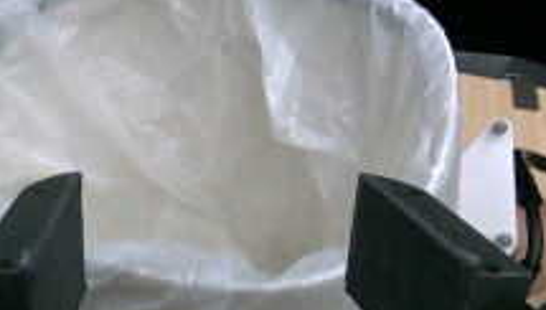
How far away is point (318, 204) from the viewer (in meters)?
0.310

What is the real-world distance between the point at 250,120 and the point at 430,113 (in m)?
0.133

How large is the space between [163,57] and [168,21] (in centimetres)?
2.5

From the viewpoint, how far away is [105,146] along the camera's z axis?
12.81 inches

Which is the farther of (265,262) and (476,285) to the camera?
(265,262)

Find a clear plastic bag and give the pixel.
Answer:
[179, 128]

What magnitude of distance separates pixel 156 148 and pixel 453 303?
0.291 meters

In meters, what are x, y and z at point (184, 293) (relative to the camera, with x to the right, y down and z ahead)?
(-0.024, 0.038, 0.147)

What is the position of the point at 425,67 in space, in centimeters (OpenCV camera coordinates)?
(5.7, -3.3, 22.7)

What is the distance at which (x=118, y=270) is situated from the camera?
14.7 centimetres

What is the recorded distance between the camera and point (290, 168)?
12.30 inches

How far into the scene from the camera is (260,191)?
1.200 ft

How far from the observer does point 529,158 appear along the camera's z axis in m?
0.406

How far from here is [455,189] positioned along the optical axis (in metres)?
0.207

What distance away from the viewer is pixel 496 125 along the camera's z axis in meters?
0.283

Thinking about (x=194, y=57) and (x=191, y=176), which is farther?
(x=191, y=176)

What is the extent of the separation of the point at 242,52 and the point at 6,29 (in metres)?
0.119

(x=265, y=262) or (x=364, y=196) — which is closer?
(x=364, y=196)
